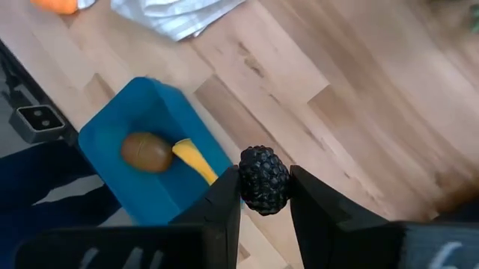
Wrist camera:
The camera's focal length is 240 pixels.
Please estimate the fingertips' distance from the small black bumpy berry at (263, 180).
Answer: 1.5 cm
